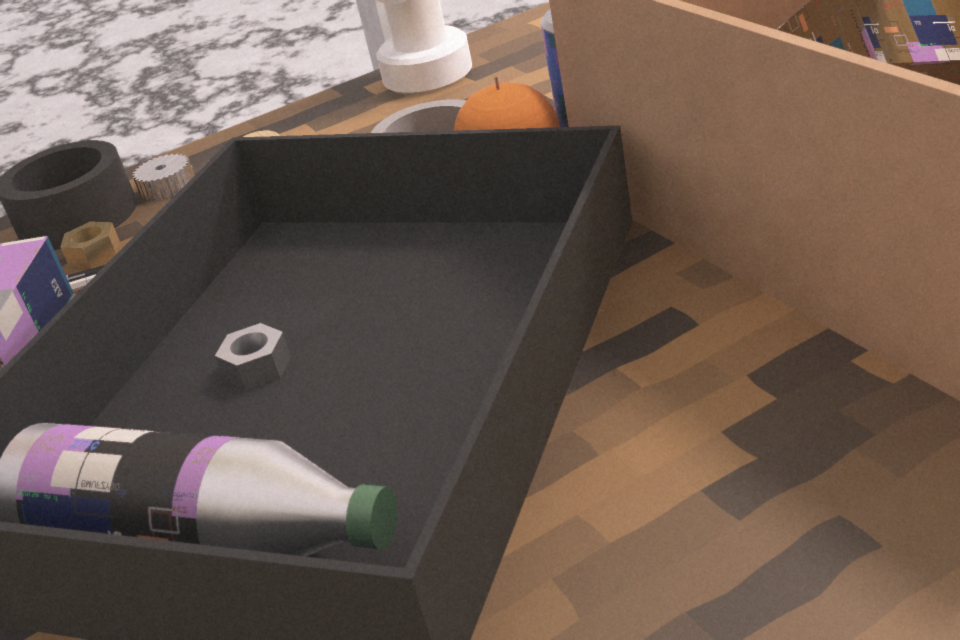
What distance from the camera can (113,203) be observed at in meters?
0.948

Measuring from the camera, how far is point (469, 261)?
799 millimetres

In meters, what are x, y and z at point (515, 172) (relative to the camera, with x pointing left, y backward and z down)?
(-0.025, -0.806, -0.103)

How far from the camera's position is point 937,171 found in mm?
543

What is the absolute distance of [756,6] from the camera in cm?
86.6

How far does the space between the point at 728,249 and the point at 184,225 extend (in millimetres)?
374

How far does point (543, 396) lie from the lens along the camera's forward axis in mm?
624

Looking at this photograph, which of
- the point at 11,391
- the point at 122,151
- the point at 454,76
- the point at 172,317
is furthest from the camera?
the point at 122,151

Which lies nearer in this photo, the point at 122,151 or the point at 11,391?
the point at 11,391

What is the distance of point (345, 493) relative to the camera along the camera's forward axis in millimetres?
554

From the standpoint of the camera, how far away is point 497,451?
0.557m

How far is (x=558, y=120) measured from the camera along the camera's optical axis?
892 millimetres

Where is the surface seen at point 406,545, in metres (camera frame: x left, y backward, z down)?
(0.037, -0.583, 0.114)

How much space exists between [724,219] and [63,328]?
0.409 meters

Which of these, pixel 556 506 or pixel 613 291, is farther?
pixel 613 291

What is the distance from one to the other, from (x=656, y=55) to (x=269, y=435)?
0.326 meters

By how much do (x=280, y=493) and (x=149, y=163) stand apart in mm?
538
